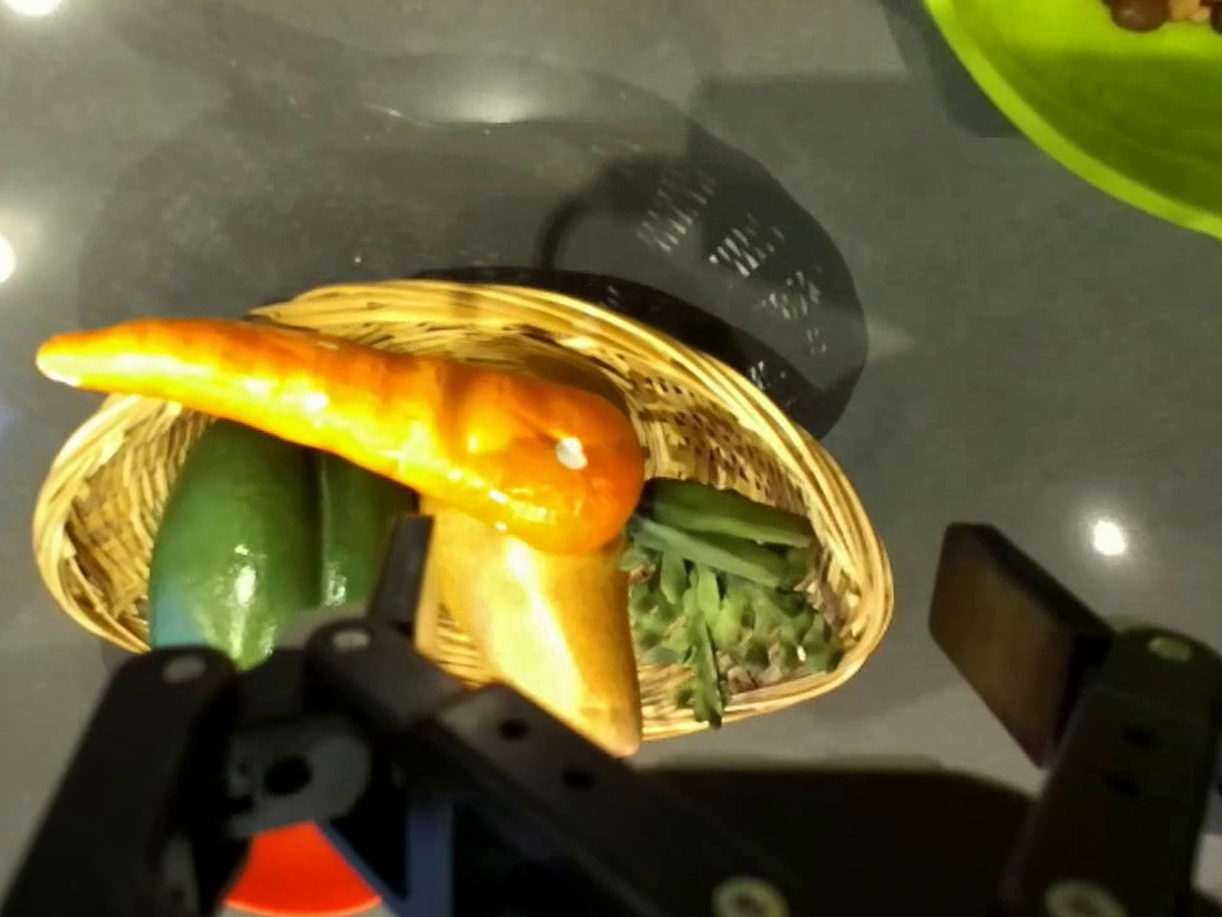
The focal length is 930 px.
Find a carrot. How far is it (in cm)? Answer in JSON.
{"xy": [509, 443], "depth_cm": 21.4}
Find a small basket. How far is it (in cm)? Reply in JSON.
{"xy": [707, 399], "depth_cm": 22.6}
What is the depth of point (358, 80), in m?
0.252
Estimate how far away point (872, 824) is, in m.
0.088
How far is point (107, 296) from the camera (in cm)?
30.7
